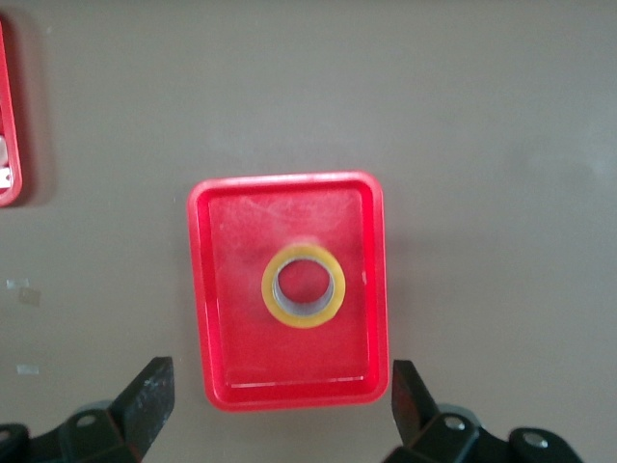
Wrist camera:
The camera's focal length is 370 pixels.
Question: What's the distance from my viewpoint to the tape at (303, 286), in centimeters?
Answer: 54.9

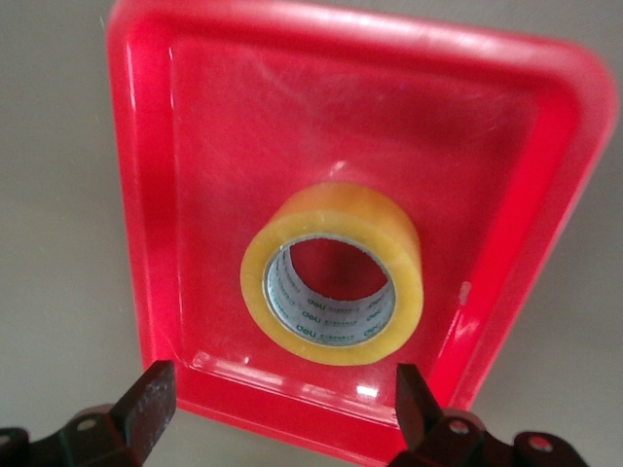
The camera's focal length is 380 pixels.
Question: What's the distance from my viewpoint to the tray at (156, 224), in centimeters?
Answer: 27.4

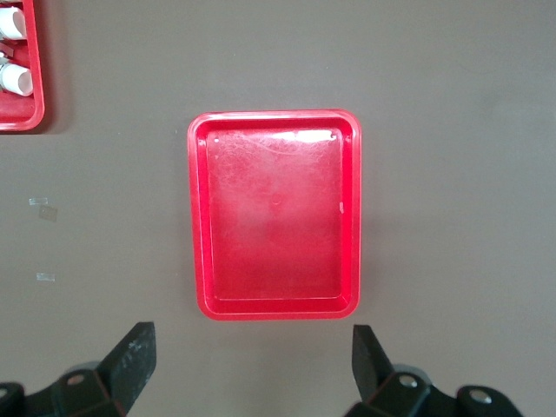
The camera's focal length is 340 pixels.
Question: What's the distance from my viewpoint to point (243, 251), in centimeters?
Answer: 56.8

